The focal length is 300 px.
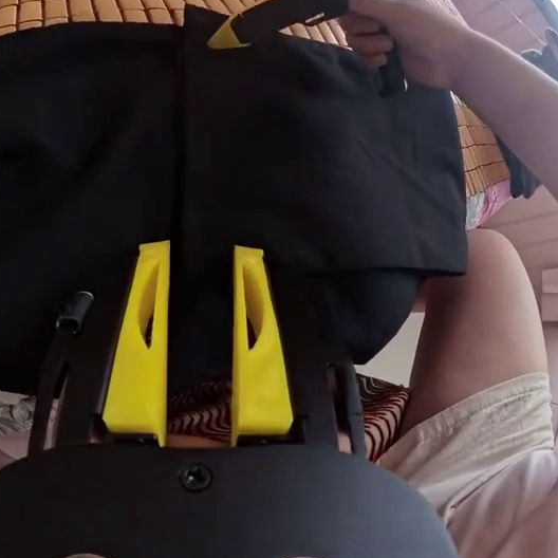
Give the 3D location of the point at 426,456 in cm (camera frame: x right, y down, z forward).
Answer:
(18.1, 20.6, 30.3)

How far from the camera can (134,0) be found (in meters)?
0.203

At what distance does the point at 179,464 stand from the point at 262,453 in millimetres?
16

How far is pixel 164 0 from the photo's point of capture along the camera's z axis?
22.2 centimetres

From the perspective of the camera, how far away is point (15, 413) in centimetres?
16.2

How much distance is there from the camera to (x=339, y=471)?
5.4 centimetres

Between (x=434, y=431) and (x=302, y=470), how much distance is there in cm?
35.5

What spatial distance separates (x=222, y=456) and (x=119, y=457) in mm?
20

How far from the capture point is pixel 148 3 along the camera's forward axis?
0.692 feet

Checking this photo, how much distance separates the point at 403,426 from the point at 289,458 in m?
0.385

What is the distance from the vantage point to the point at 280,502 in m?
0.047

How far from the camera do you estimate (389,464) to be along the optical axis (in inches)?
12.81

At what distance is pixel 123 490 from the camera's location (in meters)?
0.042

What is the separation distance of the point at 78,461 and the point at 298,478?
0.043 m

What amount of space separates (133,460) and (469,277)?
0.524 meters

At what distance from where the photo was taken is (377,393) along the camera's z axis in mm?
417

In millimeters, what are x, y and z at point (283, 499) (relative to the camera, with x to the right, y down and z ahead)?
(3, 41, 48)

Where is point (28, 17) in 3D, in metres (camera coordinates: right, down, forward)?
(-0.229, -0.255, 0.141)
